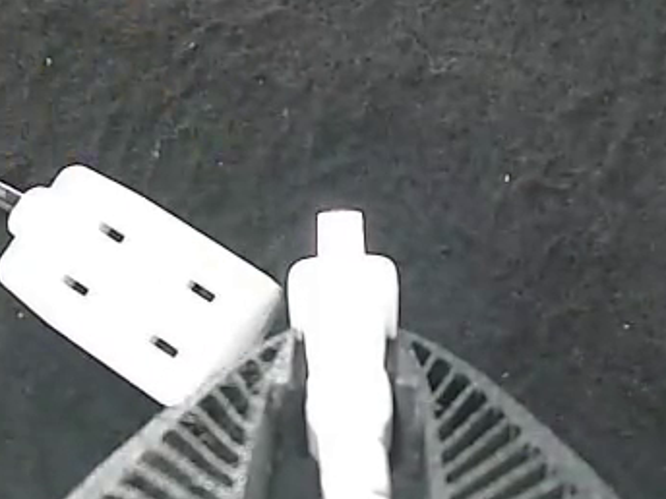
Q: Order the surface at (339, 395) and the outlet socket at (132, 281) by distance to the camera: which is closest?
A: the surface at (339, 395)
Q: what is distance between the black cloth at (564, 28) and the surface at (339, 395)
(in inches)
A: 3.9 in
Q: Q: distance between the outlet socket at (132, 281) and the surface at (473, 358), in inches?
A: 2.6 in
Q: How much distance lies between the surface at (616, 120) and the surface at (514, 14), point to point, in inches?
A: 1.2 in
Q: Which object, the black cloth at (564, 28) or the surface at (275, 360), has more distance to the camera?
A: the black cloth at (564, 28)
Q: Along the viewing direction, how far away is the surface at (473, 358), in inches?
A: 6.7 in
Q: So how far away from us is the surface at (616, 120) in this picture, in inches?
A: 6.8 in
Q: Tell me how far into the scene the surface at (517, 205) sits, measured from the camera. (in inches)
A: 6.9 in
